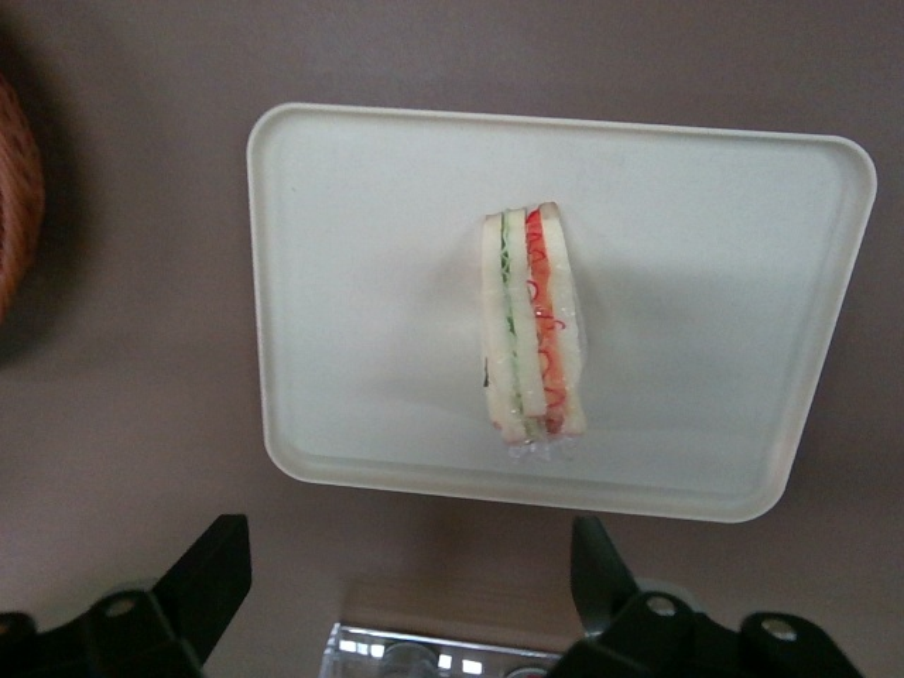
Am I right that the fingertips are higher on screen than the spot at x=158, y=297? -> No.
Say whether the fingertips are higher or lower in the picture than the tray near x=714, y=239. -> In the picture, the fingertips appear lower than the tray near x=714, y=239.
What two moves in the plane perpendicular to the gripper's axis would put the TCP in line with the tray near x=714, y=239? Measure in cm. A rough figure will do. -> The gripper should go 17 centimetres right and 9 centimetres up.
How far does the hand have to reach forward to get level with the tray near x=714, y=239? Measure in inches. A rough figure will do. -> About 7 inches, forward only.
